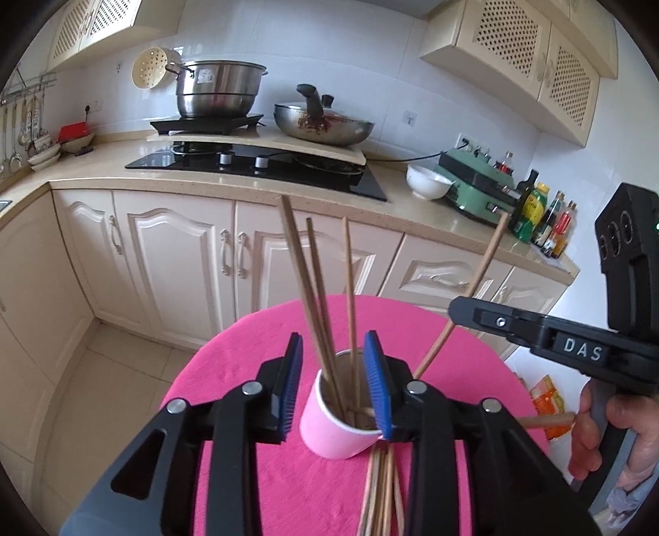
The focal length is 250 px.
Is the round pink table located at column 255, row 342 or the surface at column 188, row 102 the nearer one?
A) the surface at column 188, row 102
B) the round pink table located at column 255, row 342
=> B
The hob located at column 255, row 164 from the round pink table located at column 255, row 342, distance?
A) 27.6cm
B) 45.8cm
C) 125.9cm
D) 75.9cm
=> B
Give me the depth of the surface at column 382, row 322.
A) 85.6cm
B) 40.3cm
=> B
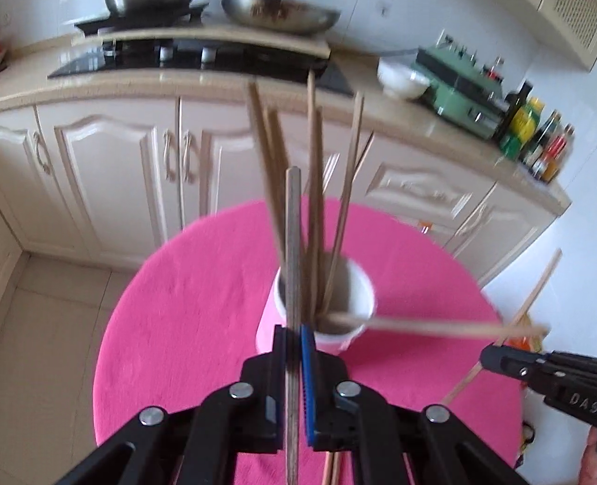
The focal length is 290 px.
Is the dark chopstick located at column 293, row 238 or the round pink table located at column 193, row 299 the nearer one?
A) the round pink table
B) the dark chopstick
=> B
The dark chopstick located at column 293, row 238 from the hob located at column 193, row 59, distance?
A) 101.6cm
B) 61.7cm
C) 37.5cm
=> B
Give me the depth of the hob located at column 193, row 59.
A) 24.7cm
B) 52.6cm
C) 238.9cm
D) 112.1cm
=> B
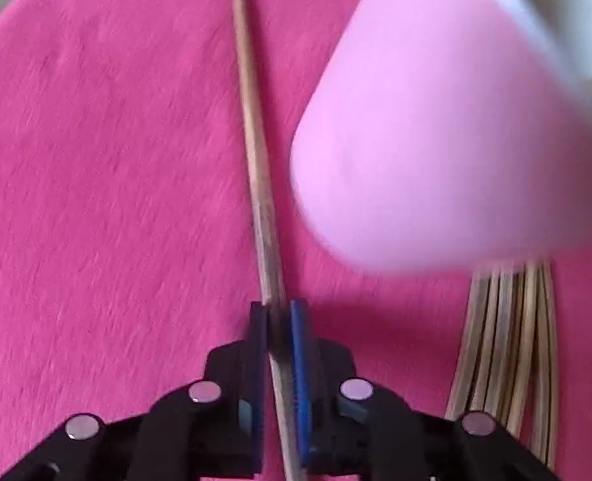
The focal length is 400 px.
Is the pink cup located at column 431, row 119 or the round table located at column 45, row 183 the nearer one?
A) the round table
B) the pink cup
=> B
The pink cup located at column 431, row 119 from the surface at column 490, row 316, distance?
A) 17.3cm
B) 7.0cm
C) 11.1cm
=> C
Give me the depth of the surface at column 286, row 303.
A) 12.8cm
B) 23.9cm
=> A
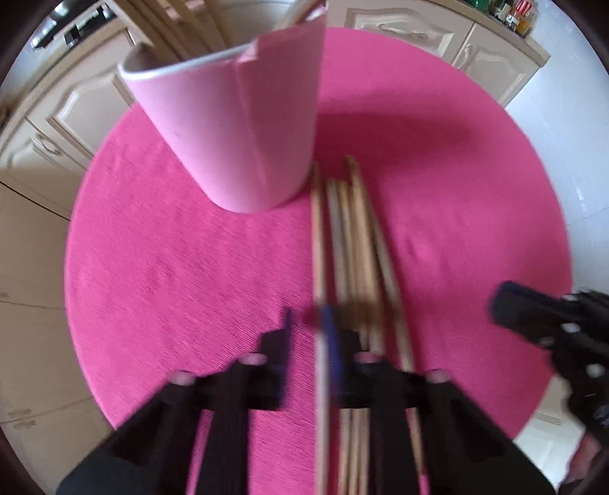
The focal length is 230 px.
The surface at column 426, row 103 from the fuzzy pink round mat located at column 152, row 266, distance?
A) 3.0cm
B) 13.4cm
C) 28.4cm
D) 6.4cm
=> C
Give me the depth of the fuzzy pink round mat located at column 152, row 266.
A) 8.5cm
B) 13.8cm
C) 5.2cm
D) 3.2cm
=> B
